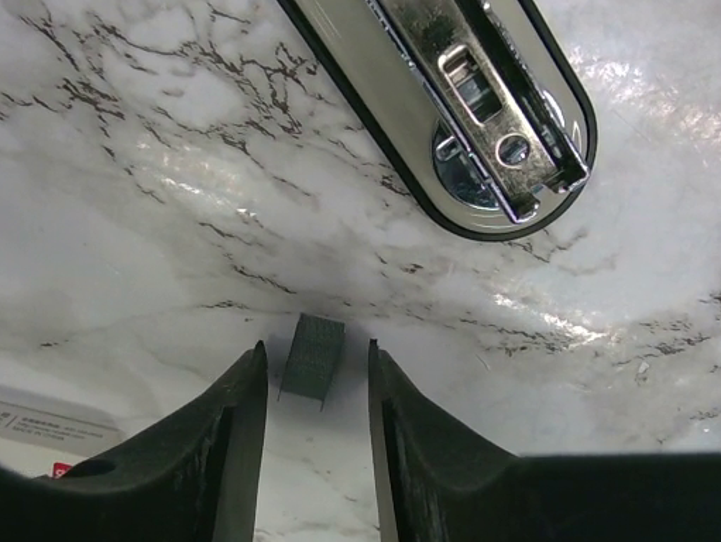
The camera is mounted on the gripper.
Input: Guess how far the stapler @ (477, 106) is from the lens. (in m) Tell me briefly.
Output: Relative to the camera, the stapler @ (477, 106) sits at a depth of 0.099 meters.
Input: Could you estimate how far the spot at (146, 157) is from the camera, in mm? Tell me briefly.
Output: The range from the camera to the spot at (146, 157) is 131 millimeters.
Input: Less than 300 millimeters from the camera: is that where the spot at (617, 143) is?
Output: Yes.
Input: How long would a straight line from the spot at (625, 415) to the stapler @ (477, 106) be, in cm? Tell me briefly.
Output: The stapler @ (477, 106) lies at a distance from the spot at (625, 415) of about 10.8 centimeters.
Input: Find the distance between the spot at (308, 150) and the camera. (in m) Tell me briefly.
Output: The spot at (308, 150) appears at a camera distance of 0.131 meters.
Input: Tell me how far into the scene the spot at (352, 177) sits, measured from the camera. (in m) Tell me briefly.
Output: From the lens, the spot at (352, 177) is about 0.134 meters away.
